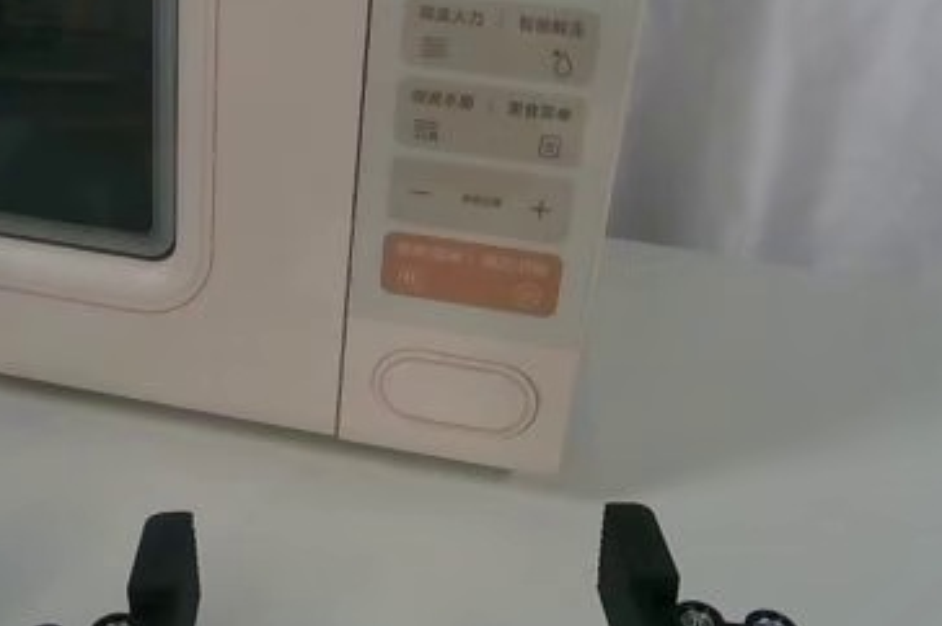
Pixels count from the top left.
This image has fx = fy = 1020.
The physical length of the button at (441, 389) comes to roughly 56 millimetres.
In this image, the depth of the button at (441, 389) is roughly 355 millimetres.
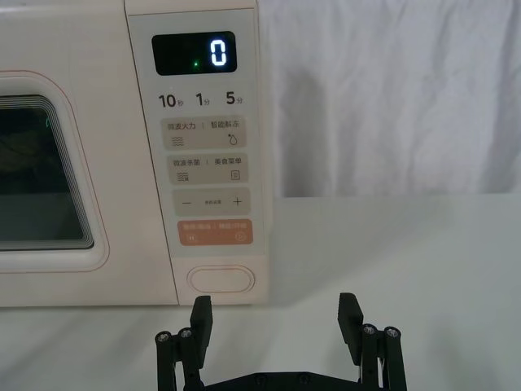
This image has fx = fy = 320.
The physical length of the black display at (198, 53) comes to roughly 52 millimetres.
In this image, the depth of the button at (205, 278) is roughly 273 millimetres.
